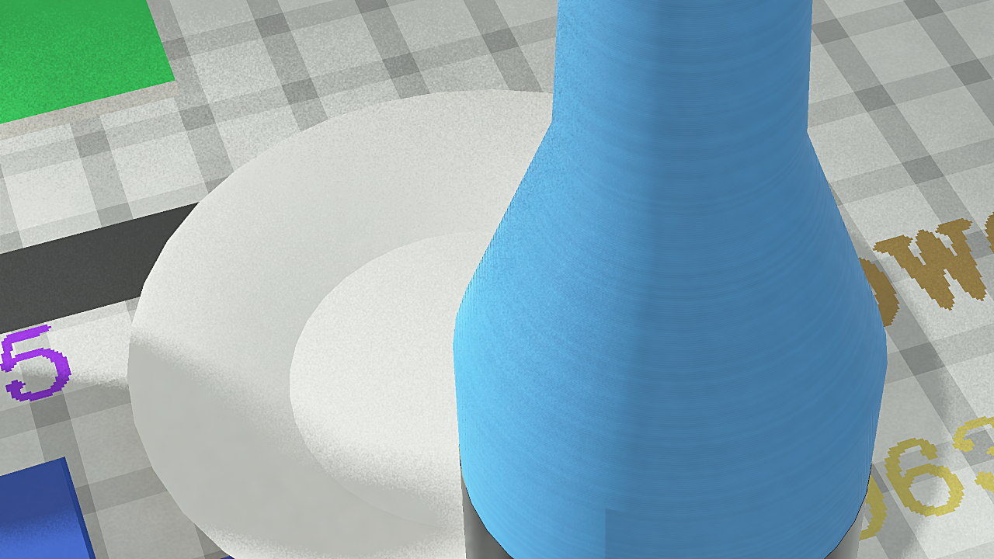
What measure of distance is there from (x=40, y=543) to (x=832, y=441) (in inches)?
7.42

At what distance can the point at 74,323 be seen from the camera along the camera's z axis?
494mm

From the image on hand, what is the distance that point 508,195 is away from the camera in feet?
1.659

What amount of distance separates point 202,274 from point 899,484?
15.7 centimetres

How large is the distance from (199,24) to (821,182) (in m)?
0.308

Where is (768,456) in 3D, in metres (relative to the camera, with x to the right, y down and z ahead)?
(0.035, 0.023, 0.284)

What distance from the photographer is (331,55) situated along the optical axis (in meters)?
0.551

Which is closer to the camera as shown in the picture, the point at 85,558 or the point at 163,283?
the point at 85,558

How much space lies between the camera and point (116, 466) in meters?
0.467

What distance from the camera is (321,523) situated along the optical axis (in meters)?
0.442

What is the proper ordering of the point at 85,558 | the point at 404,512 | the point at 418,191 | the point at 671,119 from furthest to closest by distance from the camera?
the point at 418,191 > the point at 404,512 > the point at 85,558 > the point at 671,119

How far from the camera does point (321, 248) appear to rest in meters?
0.496

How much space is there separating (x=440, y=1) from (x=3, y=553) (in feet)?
0.675

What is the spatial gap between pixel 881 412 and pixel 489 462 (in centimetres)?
19.1

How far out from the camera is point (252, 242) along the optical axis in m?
0.492

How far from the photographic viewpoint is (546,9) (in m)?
0.561

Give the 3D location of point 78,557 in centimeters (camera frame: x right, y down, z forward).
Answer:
(-7.9, 5.3, 41.8)

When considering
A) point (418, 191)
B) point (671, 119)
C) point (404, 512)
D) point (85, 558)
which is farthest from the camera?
point (418, 191)

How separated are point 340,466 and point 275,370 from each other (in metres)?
0.029

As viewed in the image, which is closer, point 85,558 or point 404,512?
point 85,558

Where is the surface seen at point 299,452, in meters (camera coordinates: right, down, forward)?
(-0.041, 0.036, 0.461)

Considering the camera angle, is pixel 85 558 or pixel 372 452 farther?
pixel 372 452

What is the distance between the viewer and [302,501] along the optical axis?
1.467 ft
